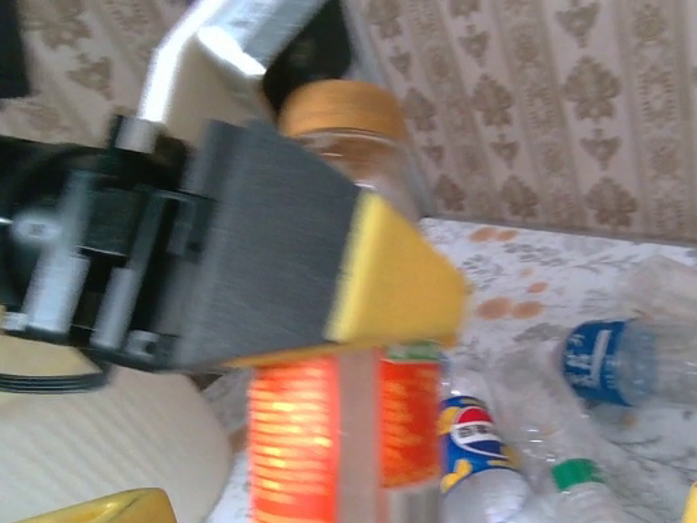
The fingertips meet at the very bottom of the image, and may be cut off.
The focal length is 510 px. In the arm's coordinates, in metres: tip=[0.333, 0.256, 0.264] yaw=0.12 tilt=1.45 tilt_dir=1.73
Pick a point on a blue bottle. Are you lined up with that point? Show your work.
Blue bottle: at (650, 361)
Spot straight below the gripper: below the image
Offset right in the image: about 0.103 m
Offset up in the image: about 0.228 m
Image right, in the arm's axes = (cos(yaw), sin(yaw)) = (cos(0.12), sin(0.12)) = (0.993, 0.120)
Image up, in the arm's axes = (-sin(yaw), cos(yaw)) = (-0.120, 0.993)
Move = offset right * image right + offset up * image up = 0.103 * (0.993, 0.120) + 0.228 * (-0.120, 0.993) = (0.075, 0.239) m
New position = tip + move = (0.333, 0.256) + (0.075, 0.239) = (0.408, 0.495) m
Length of the move = sqrt(0.075^2 + 0.239^2) = 0.250 m
Lined up (within 0.02 m)? 0.250 >= 0.02, so no
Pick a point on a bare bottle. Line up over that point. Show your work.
Bare bottle: at (577, 505)
Spot straight below the gripper: below the image
Offset right in the image: about 0.024 m
Offset up in the image: about 0.135 m
Image right, in the arm's axes = (cos(yaw), sin(yaw)) = (cos(0.12), sin(0.12)) = (0.993, 0.120)
Image up, in the arm's axes = (-sin(yaw), cos(yaw)) = (-0.120, 0.993)
Move = offset right * image right + offset up * image up = 0.024 * (0.993, 0.120) + 0.135 * (-0.120, 0.993) = (0.008, 0.137) m
New position = tip + move = (0.333, 0.256) + (0.008, 0.137) = (0.341, 0.393) m
Length of the move = sqrt(0.008^2 + 0.137^2) = 0.137 m
Lined up before the move (within 0.02 m)? 0.137 >= 0.02, so no
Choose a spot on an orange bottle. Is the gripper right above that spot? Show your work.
Orange bottle: at (321, 485)
Spot straight below the gripper: below the image
Offset right in the image: about -0.036 m
Offset up in the image: about 0.029 m
Image right, in the arm's axes = (cos(yaw), sin(yaw)) = (cos(0.12), sin(0.12)) = (0.993, 0.120)
Image up, in the arm's axes = (-sin(yaw), cos(yaw)) = (-0.120, 0.993)
Move = offset right * image right + offset up * image up = -0.036 * (0.993, 0.120) + 0.029 * (-0.120, 0.993) = (-0.039, 0.024) m
New position = tip + move = (0.333, 0.256) + (-0.039, 0.024) = (0.294, 0.280) m
Length of the move = sqrt((-0.039)^2 + 0.024^2) = 0.046 m
Lined up (within 0.02 m)? 0.046 >= 0.02, so no
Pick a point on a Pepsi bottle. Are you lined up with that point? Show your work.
Pepsi bottle: at (469, 443)
Spot straight below the gripper: below the image
Offset right in the image: about -0.033 m
Offset up in the image: about 0.189 m
Image right, in the arm's axes = (cos(yaw), sin(yaw)) = (cos(0.12), sin(0.12)) = (0.993, 0.120)
Image up, in the arm's axes = (-sin(yaw), cos(yaw)) = (-0.120, 0.993)
Move = offset right * image right + offset up * image up = -0.033 * (0.993, 0.120) + 0.189 * (-0.120, 0.993) = (-0.055, 0.184) m
New position = tip + move = (0.333, 0.256) + (-0.055, 0.184) = (0.278, 0.440) m
Length of the move = sqrt((-0.055)^2 + 0.184^2) = 0.192 m
Lined up (within 0.02 m)? 0.192 >= 0.02, so no
